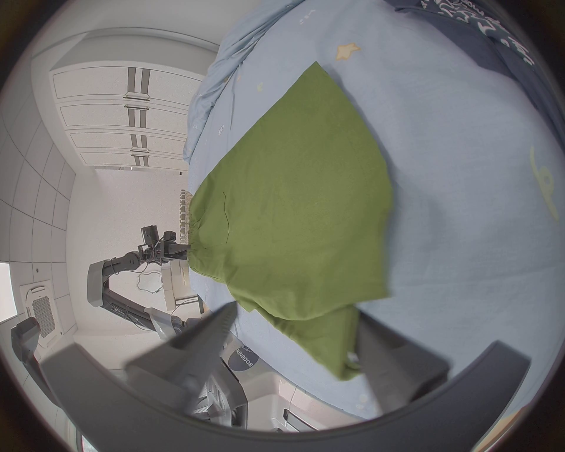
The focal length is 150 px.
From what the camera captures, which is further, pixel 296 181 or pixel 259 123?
pixel 259 123

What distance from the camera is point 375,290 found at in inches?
3.97

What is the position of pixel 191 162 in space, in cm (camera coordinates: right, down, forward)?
(-65.7, -46.0, 95.6)

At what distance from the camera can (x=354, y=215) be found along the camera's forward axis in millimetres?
121

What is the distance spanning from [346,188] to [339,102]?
90mm

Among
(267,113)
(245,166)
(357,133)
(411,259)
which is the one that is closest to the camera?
(411,259)

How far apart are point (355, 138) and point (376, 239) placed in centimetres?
8.6

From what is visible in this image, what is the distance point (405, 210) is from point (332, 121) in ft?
0.351

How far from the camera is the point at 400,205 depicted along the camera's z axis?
9.4 cm

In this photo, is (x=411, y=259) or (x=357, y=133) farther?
(x=357, y=133)

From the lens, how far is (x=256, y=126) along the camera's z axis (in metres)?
0.244

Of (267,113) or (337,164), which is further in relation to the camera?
(267,113)

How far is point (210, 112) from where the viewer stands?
0.628 m

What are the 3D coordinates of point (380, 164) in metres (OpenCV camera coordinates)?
(0.075, -0.047, 0.097)

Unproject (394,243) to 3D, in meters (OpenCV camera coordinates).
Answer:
(0.084, 0.013, 0.097)

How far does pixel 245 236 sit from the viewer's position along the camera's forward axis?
0.254m

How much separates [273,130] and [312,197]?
0.135m

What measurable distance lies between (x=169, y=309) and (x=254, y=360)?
3.081 meters

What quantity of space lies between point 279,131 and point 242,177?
0.111 m

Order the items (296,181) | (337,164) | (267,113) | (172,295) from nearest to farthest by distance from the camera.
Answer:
(337,164) → (296,181) → (267,113) → (172,295)

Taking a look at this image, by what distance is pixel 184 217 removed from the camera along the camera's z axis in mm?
534

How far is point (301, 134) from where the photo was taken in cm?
16.3

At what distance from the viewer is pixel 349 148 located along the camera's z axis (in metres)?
0.117
